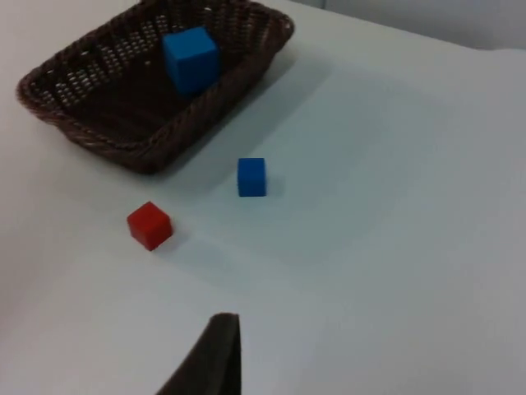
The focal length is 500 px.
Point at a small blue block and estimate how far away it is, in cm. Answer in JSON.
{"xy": [251, 170], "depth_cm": 50.2}
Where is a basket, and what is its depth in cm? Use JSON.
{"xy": [107, 90], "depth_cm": 61.1}
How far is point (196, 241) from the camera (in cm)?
48.0
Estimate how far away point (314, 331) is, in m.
0.417
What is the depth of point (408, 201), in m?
0.508
